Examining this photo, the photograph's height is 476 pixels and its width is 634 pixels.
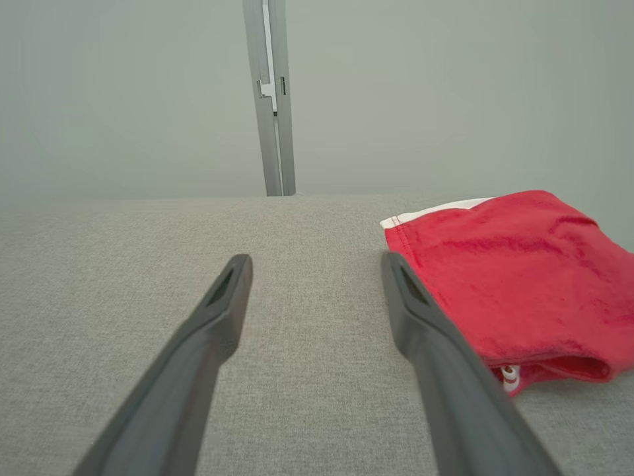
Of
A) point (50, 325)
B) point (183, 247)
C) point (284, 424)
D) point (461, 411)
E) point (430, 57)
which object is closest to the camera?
point (461, 411)

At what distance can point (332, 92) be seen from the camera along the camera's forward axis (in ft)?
2.253

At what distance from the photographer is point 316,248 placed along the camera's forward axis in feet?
1.152

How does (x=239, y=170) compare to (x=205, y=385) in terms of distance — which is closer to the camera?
(x=205, y=385)

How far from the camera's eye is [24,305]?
0.923 feet

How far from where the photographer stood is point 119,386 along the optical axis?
0.217 meters

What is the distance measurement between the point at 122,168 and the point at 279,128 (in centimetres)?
40.6

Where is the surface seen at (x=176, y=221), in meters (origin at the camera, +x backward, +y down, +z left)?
(-0.413, -0.022, 0.182)

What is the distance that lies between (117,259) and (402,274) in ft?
1.111

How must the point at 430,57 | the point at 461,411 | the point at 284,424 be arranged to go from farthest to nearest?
the point at 430,57 → the point at 284,424 → the point at 461,411

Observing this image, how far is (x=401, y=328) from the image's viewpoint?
86 mm

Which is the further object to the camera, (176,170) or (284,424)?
(176,170)

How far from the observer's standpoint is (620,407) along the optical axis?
0.208 m

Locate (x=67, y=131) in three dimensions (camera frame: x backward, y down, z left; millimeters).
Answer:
(-734, -252, 592)

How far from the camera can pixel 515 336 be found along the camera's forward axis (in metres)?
0.196

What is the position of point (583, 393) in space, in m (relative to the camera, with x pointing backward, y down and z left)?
(-0.216, 0.102, -0.176)

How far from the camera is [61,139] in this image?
0.743 metres

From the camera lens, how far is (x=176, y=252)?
1.134 ft

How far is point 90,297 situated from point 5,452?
5.16 inches

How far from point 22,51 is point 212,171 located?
0.469m

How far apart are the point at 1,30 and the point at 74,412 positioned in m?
0.857
